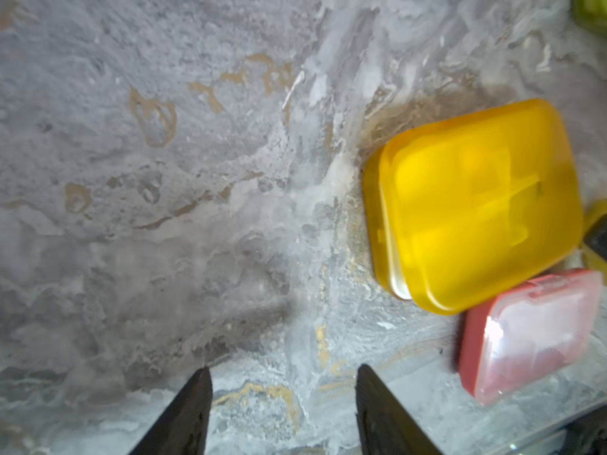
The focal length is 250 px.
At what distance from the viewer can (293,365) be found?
0.120m

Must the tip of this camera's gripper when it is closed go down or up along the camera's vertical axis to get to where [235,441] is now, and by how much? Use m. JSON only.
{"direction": "down", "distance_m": 0.041}

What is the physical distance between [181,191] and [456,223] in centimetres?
11.0

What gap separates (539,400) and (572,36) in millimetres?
266

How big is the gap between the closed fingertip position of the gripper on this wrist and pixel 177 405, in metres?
0.037

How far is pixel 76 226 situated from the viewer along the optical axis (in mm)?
75

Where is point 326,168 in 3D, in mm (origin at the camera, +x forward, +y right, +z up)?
(108, 9, 23)

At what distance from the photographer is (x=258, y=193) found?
0.098 meters

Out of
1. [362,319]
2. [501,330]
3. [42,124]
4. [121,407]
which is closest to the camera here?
[42,124]

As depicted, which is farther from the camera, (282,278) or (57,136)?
(282,278)

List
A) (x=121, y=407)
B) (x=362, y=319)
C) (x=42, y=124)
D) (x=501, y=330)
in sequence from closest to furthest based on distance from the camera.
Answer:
(x=42, y=124)
(x=121, y=407)
(x=362, y=319)
(x=501, y=330)

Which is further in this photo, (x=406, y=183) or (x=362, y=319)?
(x=362, y=319)

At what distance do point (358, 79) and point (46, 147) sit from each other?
11.0 centimetres

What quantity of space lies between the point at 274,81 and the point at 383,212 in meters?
0.063

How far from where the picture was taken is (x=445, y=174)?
10.9cm

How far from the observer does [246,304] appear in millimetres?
104

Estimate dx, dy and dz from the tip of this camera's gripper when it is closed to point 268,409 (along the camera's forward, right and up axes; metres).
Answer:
(0.025, -0.009, -0.029)

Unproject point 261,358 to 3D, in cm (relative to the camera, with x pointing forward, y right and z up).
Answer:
(11.2, -1.9, -5.5)

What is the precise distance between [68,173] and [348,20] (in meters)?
0.109

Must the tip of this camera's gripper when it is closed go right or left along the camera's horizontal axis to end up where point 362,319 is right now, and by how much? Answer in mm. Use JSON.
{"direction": "right", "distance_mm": 37}

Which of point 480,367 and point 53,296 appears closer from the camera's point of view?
point 53,296

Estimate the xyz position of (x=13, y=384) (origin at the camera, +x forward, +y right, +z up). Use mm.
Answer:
(74, -95, -48)

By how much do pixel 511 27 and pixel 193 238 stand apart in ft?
0.588

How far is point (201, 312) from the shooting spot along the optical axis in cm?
9.6

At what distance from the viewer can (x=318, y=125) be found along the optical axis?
0.338 feet

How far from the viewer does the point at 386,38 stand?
10.9 cm

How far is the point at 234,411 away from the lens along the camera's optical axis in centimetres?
11.1
